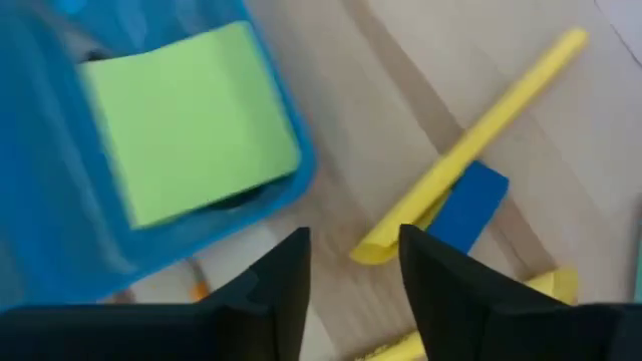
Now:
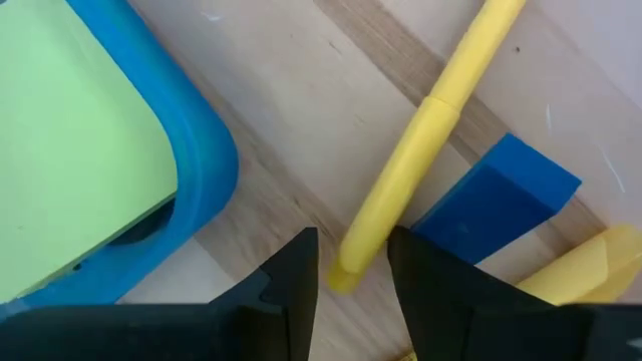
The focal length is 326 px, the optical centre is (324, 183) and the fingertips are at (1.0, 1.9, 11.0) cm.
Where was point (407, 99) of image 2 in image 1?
[434, 148]
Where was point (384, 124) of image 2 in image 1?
[417, 164]
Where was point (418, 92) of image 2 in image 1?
[442, 146]
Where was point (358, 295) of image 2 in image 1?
[376, 284]
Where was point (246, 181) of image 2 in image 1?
[315, 182]
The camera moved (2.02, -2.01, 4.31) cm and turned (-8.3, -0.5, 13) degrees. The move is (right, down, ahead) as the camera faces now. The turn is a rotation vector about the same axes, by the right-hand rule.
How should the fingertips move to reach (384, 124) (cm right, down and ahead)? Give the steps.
Same point in image 1: (417, 164)
Lens distortion: small
Without the rotation = (417, 164) rotated by (8.3, 0.5, -13) degrees = (410, 95)
Shift in y = 95 - 124 = -29 px
Pixels from centre = 95 - 183 = -88 px
Depth = (focal length * move down - pixels from centre * move ahead) / shift = (326 * (-2.01) - (-88) * 4.31) / (-29) = (-655.26 - (-379.28)) / (-29) = -275.98 / (-29) = 9.5 cm
Right of the camera = (x - centre x) * depth / focal length = (384 - 324) * 9.5 / 326 = 1.7 cm
Down from the camera = (y - centre y) * depth / focal length = (124 - 183) * 9.5 / 326 = -1.7 cm
From the fingertips = (right, down, depth) - fingertips = (1.7, -1.7, 9.5) - (1.0, 1.9, 11.0) = (0.7, -3.6, -1.5) cm
Between the fingers? no
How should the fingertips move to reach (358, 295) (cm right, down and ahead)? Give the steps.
Same point in image 1: (376, 284)
Lens distortion: small
Without the rotation = (376, 284) rotated by (8.3, 0.5, -13) degrees = (393, 221)
Shift in y = 221 - 295 = -74 px
Pixels from centre = 221 - 183 = 38 px
Depth = (focal length * move down - pixels from centre * move ahead) / shift = (326 * (-2.01) - 38 * 4.31) / (-74) = (-655.26 - 163.78) / (-74) = -819.04 / (-74) = 11.1 cm
Right of the camera = (x - centre x) * depth / focal length = (358 - 324) * 11.1 / 326 = 1.2 cm
Down from the camera = (y - centre y) * depth / focal length = (295 - 183) * 11.1 / 326 = 3.8 cm
From the fingertips = (right, down, depth) - fingertips = (1.2, 3.8, 11.1) - (1.0, 1.9, 11.0) = (0.2, 1.9, 0.1) cm
Between the fingers? no
